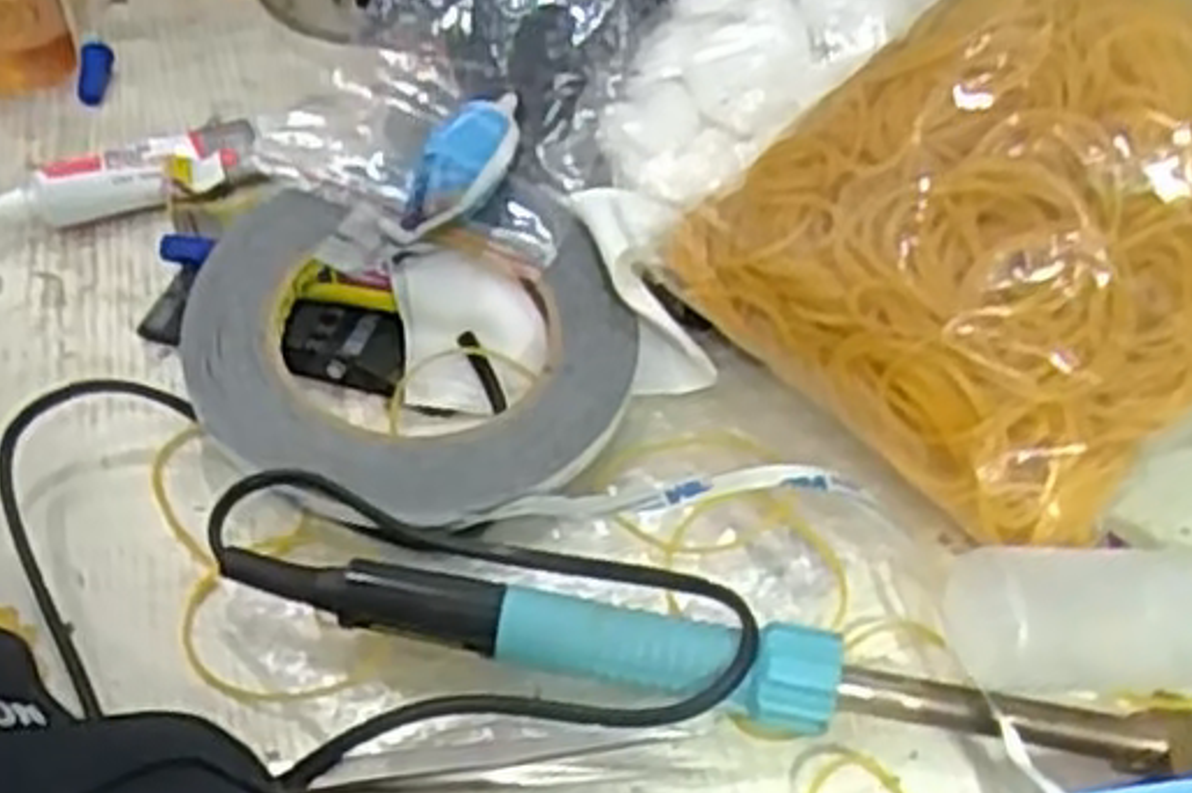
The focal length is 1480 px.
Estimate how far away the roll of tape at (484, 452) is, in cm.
41.6
